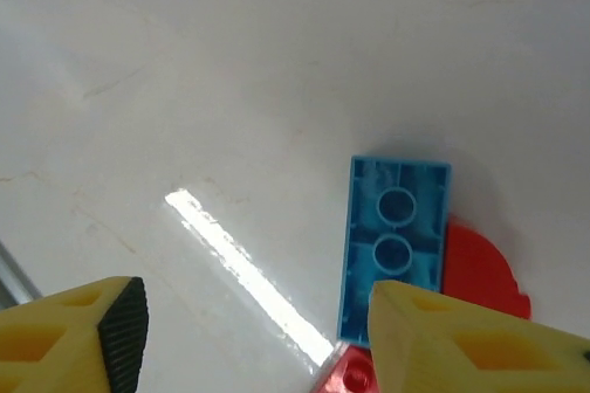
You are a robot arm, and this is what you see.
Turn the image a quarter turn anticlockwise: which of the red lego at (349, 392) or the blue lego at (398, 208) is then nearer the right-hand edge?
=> the red lego
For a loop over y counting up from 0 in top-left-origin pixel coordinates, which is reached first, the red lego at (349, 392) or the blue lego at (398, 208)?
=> the blue lego
